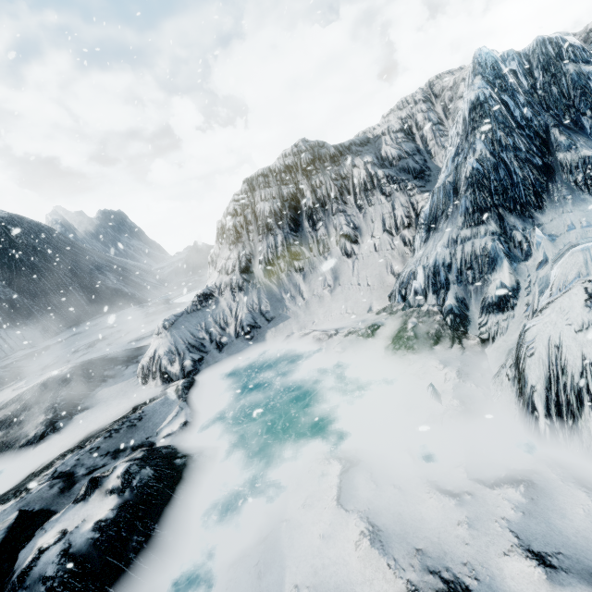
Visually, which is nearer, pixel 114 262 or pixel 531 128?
pixel 531 128

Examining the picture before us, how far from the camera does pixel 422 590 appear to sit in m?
1.96

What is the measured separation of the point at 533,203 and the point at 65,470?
920 centimetres

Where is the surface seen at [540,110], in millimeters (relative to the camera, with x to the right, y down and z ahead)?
(5628, -4266, 6809)

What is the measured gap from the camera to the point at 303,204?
10.1 m

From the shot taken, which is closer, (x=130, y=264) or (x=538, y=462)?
(x=538, y=462)

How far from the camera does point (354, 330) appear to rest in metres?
6.18

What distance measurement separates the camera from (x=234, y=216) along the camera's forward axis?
10469 millimetres

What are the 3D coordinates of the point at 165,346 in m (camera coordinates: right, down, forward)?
(-3.39, 1.31, 7.67)

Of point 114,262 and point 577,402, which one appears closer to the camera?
point 577,402

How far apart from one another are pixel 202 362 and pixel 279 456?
392 cm

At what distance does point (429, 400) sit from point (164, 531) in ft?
11.4

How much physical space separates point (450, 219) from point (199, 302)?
7.12 m

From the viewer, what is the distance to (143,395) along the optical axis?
689cm

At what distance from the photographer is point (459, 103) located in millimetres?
10188

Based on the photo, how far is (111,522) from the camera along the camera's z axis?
3.18 meters

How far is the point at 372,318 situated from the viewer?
654 cm

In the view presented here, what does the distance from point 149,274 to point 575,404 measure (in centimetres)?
3514

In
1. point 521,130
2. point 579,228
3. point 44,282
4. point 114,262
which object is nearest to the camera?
point 579,228

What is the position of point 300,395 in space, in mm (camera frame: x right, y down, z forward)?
(74, 1760, 5238)

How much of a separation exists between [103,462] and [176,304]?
14678 mm

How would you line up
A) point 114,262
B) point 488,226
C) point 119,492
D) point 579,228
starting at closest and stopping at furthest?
point 119,492 < point 579,228 < point 488,226 < point 114,262

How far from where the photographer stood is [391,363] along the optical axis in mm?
4914
